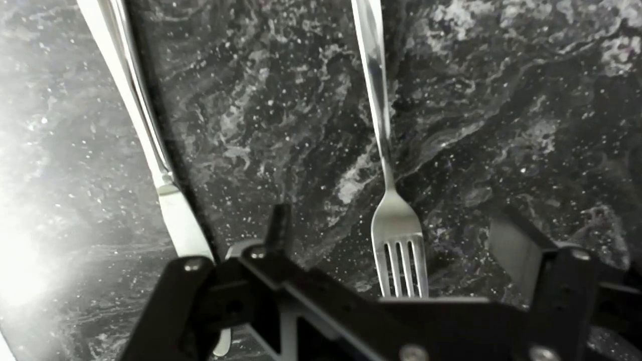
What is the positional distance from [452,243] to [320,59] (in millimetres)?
118

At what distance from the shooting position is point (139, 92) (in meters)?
0.185

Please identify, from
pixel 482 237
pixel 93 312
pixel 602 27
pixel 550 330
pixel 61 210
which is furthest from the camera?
pixel 93 312

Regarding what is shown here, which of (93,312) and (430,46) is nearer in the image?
(430,46)

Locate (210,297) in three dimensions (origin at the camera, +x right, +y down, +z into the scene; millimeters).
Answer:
(-32, 33, 105)

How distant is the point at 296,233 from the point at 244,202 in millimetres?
34

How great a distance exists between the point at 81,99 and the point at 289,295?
175mm

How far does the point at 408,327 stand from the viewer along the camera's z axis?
7.7 cm

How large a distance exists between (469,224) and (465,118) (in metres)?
0.056

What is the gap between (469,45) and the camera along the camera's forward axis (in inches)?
6.65

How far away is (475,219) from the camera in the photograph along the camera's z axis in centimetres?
19.2

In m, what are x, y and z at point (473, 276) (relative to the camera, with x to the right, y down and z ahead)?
(0.082, 0.052, 0.202)

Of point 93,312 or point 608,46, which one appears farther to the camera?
point 93,312

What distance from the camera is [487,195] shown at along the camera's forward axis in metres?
0.188

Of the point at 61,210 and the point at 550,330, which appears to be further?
the point at 61,210

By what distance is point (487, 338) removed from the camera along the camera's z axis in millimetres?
84

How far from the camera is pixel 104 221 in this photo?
21.6 centimetres

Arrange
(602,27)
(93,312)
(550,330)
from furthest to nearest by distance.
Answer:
(93,312)
(602,27)
(550,330)

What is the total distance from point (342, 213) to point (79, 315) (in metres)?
0.187

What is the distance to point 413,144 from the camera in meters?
0.184

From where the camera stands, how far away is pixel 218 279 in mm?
110

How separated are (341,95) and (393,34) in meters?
0.036

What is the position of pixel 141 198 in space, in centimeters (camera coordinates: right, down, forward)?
(-10.3, 1.0, 20.9)
